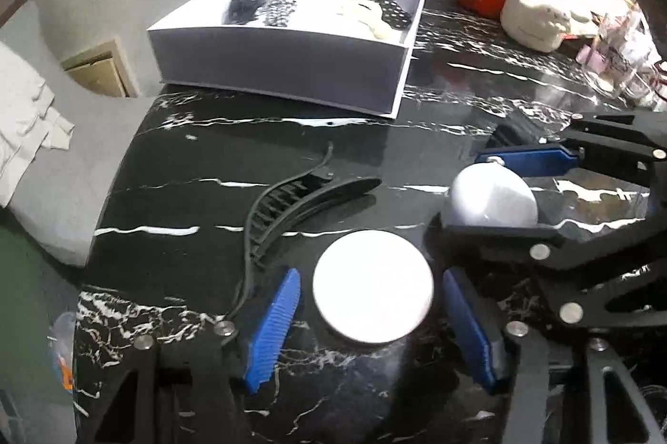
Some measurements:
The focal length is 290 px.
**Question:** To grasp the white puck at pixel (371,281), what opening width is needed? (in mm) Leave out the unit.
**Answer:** 46

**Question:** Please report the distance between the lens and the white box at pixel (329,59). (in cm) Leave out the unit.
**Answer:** 17.8

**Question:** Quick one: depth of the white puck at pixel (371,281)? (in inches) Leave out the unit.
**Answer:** 4.2

